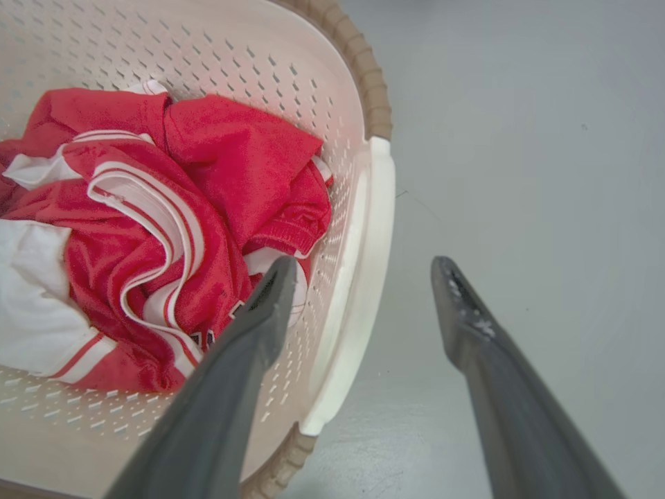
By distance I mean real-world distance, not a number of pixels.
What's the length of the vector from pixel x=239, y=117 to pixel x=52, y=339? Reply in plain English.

The Euclidean distance from pixel x=239, y=117 to pixel x=52, y=339 measures 0.179 m.

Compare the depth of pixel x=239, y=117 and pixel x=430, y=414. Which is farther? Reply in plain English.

Of pixel x=239, y=117 and pixel x=430, y=414, the camera is farther from pixel x=430, y=414.

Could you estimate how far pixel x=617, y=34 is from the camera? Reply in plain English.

The depth of pixel x=617, y=34 is 0.294 m.

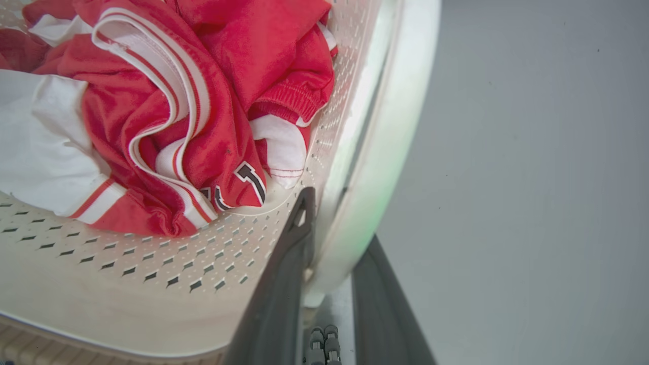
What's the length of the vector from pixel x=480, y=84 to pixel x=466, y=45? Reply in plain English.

The Euclidean distance from pixel x=480, y=84 to pixel x=466, y=45 measures 0.069 m.

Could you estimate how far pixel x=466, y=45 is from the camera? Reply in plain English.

The depth of pixel x=466, y=45 is 0.404 m.

